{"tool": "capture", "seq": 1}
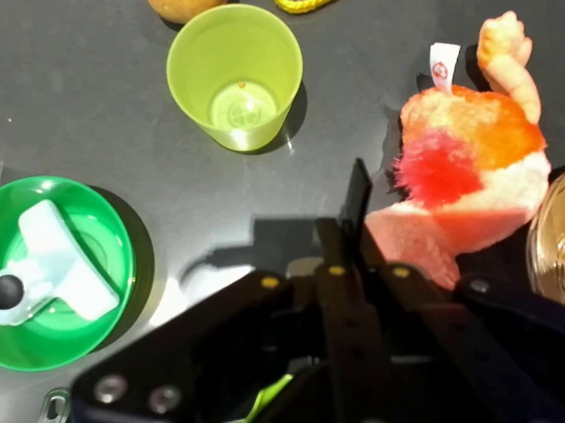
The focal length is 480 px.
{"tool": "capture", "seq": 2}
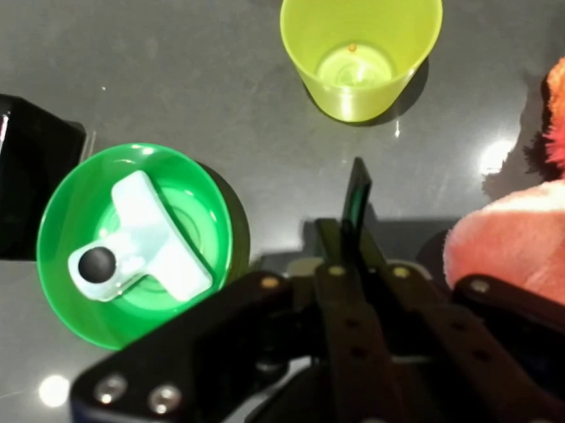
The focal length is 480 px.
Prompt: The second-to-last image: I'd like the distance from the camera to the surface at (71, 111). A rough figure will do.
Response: roughly 36 cm

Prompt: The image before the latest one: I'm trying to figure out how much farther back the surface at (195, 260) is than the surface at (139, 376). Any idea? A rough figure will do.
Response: roughly 25 cm

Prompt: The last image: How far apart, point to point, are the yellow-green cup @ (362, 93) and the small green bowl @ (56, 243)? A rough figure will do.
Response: roughly 21 cm

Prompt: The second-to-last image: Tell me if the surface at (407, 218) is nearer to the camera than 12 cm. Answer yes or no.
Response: no

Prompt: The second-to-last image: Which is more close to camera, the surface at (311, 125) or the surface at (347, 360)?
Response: the surface at (347, 360)

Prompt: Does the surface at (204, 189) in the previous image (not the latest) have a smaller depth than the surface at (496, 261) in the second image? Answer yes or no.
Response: no

